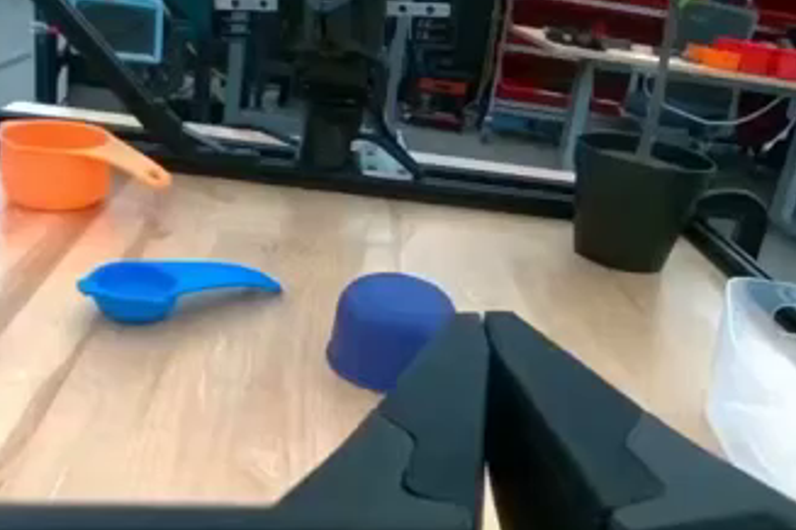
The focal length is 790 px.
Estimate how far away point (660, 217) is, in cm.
62.4
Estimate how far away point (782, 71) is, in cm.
314.0
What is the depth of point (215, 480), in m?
0.342
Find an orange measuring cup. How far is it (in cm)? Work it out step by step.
Pixel: (59, 154)
Opposite edges: (1, 165), (159, 165)
Size in the image = 159 - 1 = 158 px
Physical size ~ 11.4 cm
Distance from the camera = focal length * physical size / size in the image = 790 * 11.4 / 158 = 57.0 cm
